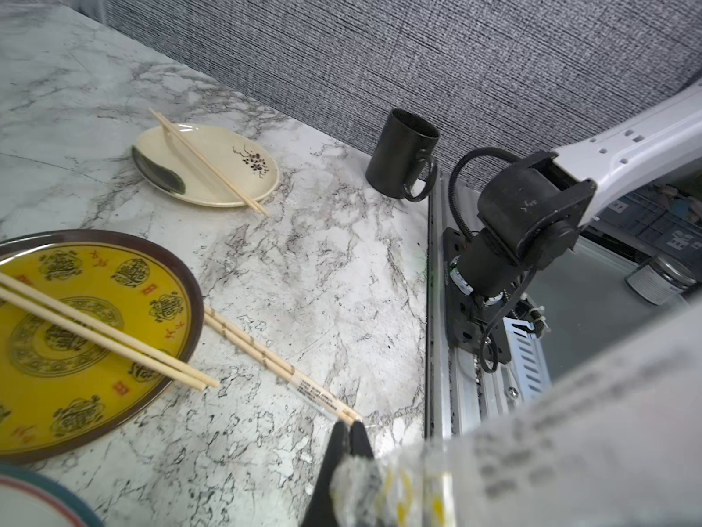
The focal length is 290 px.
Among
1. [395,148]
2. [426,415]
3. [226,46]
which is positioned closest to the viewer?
[426,415]

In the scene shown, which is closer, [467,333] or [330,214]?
[467,333]

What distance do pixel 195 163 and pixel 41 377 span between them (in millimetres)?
238

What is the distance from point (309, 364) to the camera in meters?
0.23

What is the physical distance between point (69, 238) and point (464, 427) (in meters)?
0.33

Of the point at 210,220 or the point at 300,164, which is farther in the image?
the point at 300,164

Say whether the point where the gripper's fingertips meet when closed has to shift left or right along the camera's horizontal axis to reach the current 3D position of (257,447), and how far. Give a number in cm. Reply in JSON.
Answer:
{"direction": "left", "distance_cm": 5.6}

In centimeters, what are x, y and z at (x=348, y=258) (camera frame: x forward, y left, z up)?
(33.1, 0.3, 0.4)

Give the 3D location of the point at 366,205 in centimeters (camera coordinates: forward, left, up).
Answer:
(42.3, -2.3, 7.7)

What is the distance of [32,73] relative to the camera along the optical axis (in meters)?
0.34

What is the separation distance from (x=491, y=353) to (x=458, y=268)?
9.5 centimetres

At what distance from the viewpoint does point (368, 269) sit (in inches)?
13.11

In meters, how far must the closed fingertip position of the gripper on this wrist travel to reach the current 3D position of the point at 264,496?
0.11

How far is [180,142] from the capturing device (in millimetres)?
337

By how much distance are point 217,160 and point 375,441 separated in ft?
1.08

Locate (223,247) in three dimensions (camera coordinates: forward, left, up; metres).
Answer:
(0.274, 0.120, 0.014)

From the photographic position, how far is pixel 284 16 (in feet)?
1.65

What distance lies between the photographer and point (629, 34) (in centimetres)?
45.1

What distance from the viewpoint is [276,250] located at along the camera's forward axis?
29.6cm

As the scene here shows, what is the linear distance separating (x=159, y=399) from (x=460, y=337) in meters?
0.26

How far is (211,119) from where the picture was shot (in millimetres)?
421

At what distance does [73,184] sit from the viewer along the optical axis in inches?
10.11

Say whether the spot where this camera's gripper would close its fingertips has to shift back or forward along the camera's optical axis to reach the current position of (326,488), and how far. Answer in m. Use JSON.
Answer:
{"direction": "back", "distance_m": 0.028}

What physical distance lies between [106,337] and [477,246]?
334mm

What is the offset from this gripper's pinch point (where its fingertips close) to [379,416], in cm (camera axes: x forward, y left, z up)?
(12.9, -2.4, -5.7)

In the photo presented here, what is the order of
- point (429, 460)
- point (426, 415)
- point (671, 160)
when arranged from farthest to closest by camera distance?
point (671, 160)
point (426, 415)
point (429, 460)

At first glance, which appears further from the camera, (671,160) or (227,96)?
(227,96)
